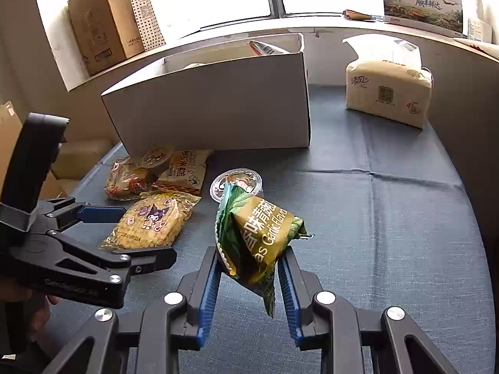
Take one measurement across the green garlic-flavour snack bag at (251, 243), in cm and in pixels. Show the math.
Physical span ≈ 4.1 cm
Edge pixels: (236, 280), (270, 203)
Span in pixels = √((270 - 236)² + (280 - 203)²) = 84 px
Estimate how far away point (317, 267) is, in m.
0.171
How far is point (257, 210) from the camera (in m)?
0.112
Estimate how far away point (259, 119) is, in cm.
27.0
